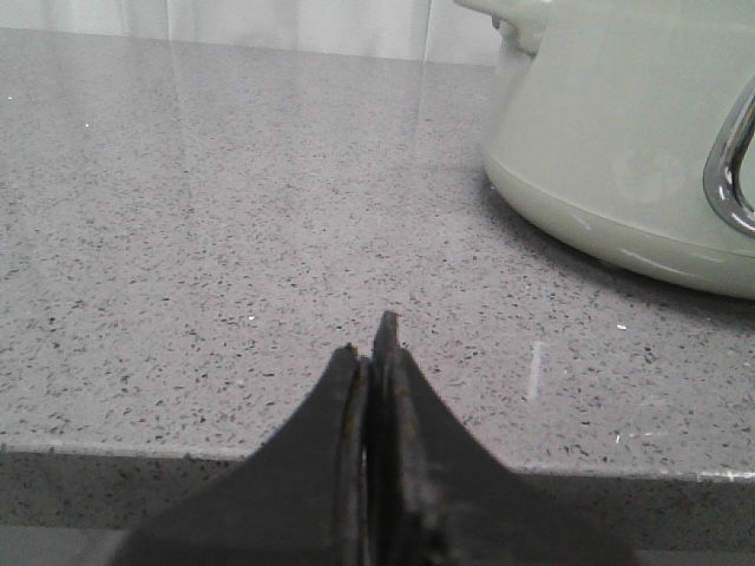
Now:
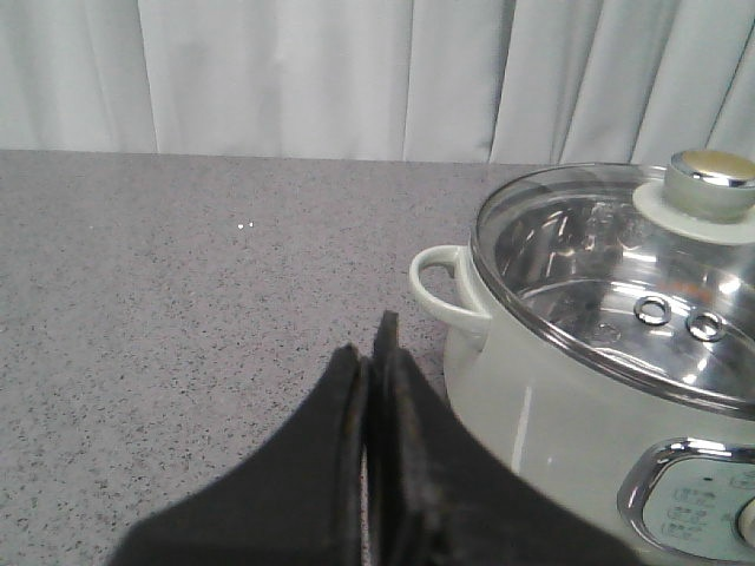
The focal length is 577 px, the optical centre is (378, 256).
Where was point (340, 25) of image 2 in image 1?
out of view
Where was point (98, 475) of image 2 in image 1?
[85, 214]
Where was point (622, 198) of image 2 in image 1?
out of view
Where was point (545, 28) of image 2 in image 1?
out of view
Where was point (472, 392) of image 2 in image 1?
[520, 120]
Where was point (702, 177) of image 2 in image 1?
out of view
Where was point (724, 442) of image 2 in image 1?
out of view
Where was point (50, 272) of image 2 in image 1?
[47, 95]
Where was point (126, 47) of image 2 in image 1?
out of view
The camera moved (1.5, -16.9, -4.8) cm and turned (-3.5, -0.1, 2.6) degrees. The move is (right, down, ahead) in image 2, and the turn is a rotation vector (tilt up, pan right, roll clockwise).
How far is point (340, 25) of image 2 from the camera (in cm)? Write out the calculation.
Same point in image 1: out of view, so can't triangulate
Depth by eye ≈ 68.1 cm
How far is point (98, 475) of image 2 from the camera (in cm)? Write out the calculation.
Same point in image 1: (85, 214)
Lens distortion: small
Without the rotation = (85, 214) rotated by (3.5, 0.1, -2.6) degrees = (82, 192)
Disparity in y = 192 - 475 = -283 px
Pixels from centre = 192 - 256 = -64 px
Depth = (focal length · move down - pixels from centre · move ahead) / disparity = (577 · (-16.9) - (-64) · (-4.8)) / (-283) = (-9751.3 - 307.2) / (-283) = -10058.5 / (-283) = 35.5 cm
